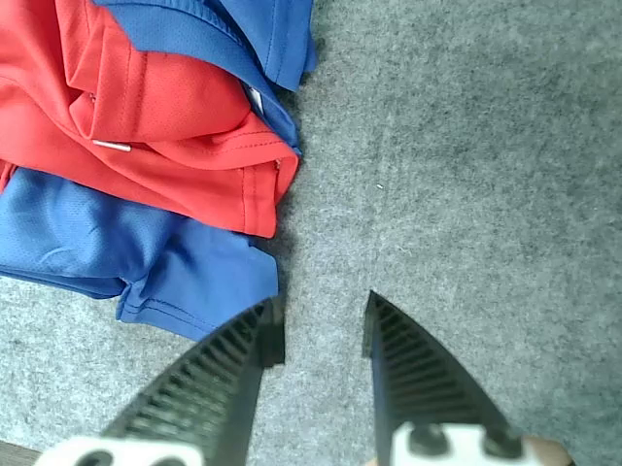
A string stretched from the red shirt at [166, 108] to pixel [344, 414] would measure 20.0 centimetres.
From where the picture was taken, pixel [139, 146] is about 20.6 centimetres away.
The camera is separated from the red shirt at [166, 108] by 19.8 centimetres.
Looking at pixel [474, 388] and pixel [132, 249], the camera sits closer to pixel [474, 388].
